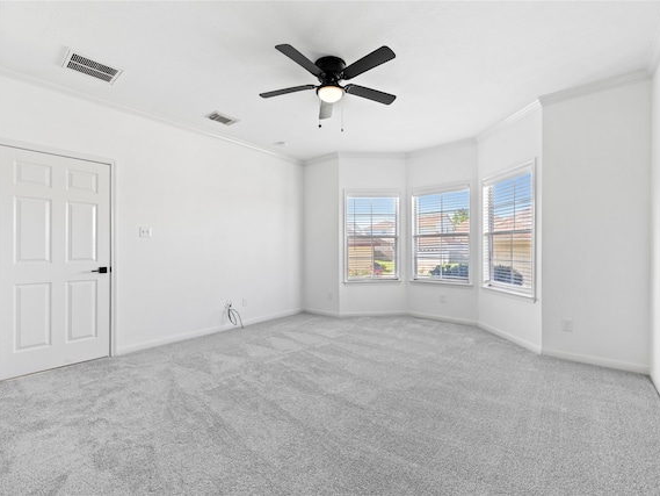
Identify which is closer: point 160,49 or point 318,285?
point 160,49

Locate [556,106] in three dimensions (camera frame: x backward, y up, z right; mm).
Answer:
(-3568, 1513, 2417)

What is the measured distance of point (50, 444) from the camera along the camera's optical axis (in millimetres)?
2046

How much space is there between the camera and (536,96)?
11.8 feet

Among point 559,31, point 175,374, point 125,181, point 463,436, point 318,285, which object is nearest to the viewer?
point 463,436

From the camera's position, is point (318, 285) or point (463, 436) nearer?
point (463, 436)

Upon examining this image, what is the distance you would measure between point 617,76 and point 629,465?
10.8 ft

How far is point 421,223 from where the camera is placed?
5665 millimetres

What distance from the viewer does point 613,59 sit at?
9.48 ft

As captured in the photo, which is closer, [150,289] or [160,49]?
[160,49]

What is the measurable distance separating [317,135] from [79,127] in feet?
9.14

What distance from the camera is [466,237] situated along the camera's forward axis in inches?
204

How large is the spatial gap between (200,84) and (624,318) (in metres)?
4.72

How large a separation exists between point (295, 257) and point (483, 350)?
134 inches

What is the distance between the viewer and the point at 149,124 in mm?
4004

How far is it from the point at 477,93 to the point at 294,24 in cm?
212

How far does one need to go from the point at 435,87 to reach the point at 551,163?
1.52 metres

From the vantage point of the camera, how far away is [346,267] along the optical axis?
18.9ft

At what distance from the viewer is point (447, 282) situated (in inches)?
209

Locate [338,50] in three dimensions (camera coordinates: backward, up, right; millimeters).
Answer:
(-2724, 1608, 66)

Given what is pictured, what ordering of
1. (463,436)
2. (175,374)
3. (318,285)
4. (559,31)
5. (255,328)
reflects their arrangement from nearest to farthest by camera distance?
(463,436) → (559,31) → (175,374) → (255,328) → (318,285)

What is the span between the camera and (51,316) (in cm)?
331

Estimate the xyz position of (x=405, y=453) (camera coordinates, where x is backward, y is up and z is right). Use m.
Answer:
(-1.94, -1.19, 0.44)
